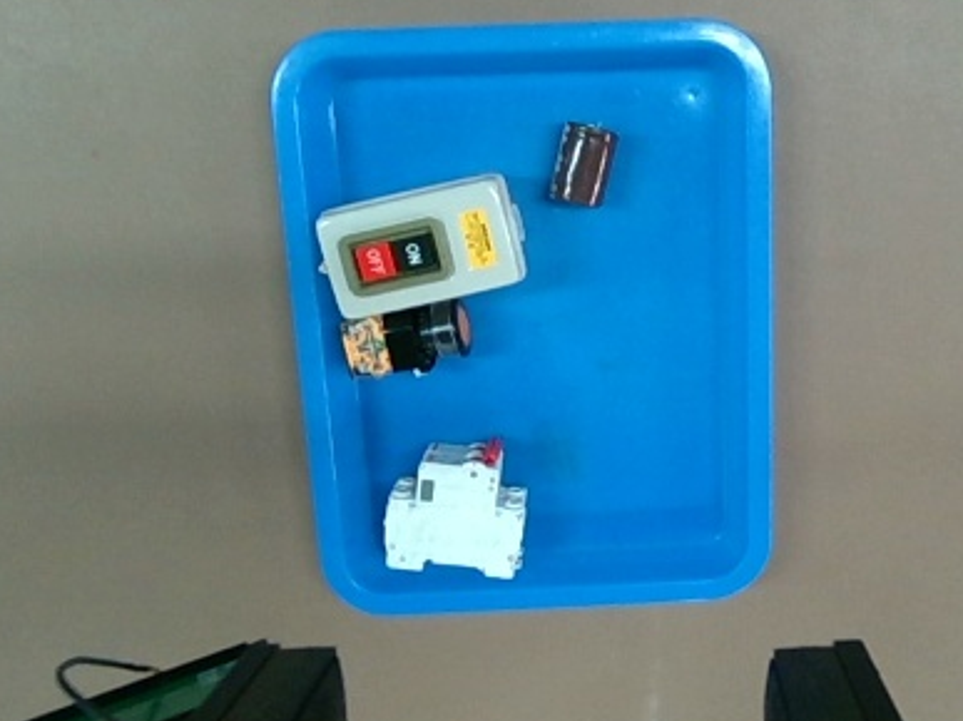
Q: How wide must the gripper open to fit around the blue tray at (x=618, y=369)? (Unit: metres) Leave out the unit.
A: 0.260
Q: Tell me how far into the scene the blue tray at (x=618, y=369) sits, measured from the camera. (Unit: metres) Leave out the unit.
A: 0.570
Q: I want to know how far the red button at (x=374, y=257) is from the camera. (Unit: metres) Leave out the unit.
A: 0.495
